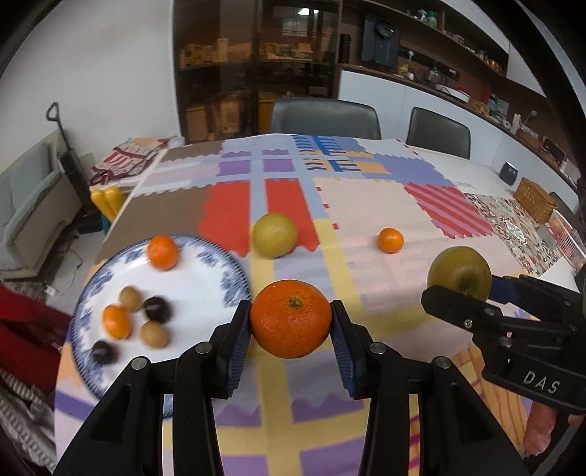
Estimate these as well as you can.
Is the spot at pixel (197, 170) located more distant from the camera compared to the spot at pixel (356, 382)?
Yes.
Which is the more distant of the spot at pixel (429, 203) and the spot at pixel (313, 245)?
The spot at pixel (429, 203).
Work out which of the spot at pixel (176, 163) and the spot at pixel (291, 197) is closer to the camera.
The spot at pixel (291, 197).
